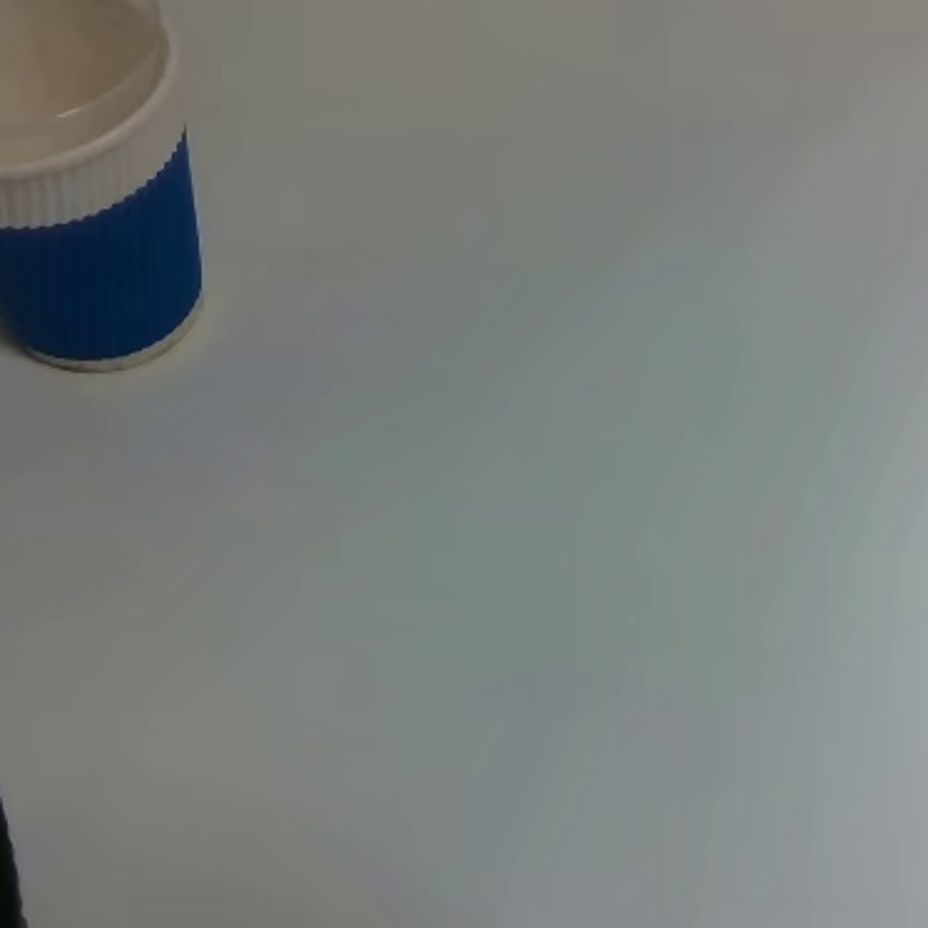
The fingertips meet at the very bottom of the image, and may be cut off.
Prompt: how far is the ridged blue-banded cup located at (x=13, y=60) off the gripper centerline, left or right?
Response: 0.156 m left.

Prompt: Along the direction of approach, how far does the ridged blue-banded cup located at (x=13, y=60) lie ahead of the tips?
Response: Around 0.301 m.

